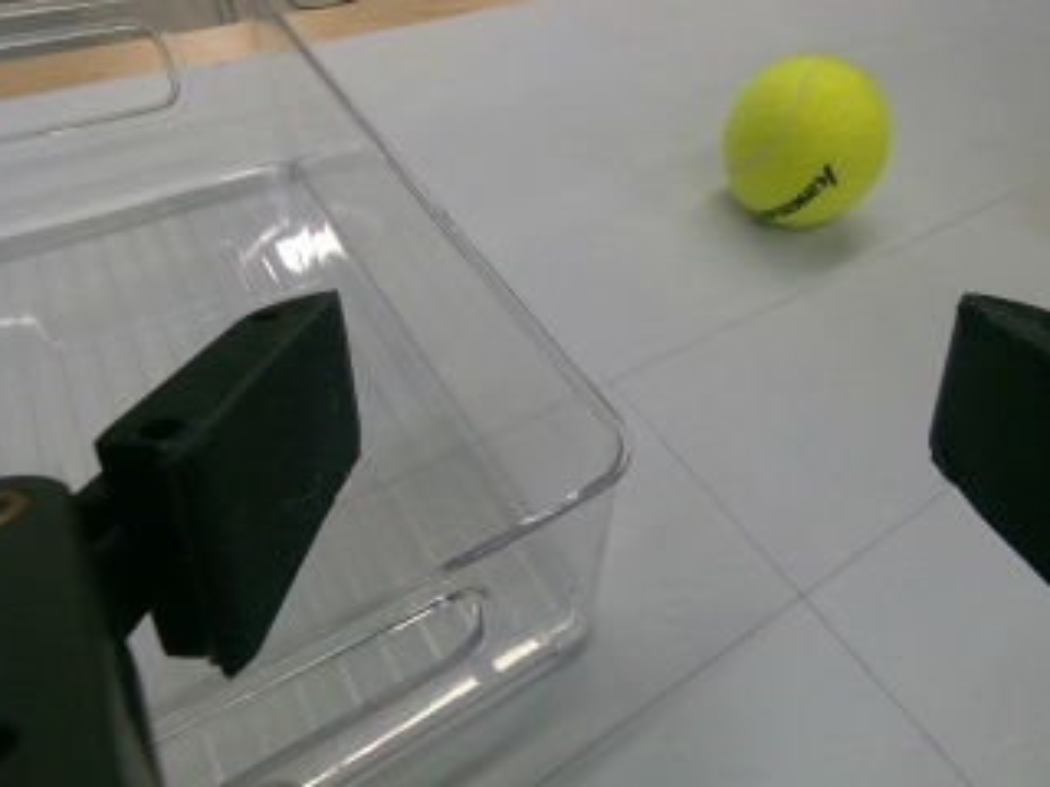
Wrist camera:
[request] Looking at the picture, what's the actual width of the tennis ball at (805, 139)?
(1) 33 mm
(2) 119 mm
(3) 63 mm
(4) 18 mm
[reply] 3
